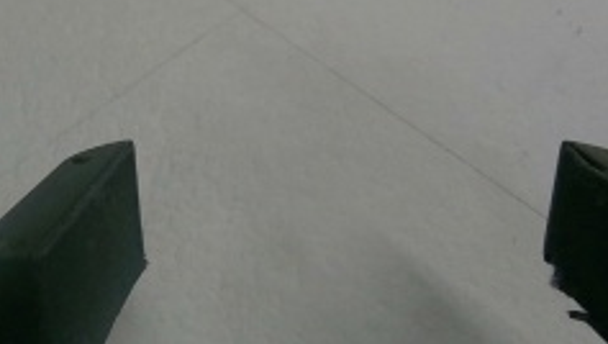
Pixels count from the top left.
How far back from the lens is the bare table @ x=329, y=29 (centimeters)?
17.1 centimeters

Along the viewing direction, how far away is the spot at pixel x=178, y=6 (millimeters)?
170 millimeters

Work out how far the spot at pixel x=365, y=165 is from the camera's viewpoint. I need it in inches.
5.8 inches

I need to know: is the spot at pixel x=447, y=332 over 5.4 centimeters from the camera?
Yes

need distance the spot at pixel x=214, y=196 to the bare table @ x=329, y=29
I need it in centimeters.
6.8 centimeters

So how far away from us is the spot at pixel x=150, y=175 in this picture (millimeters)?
139 millimeters

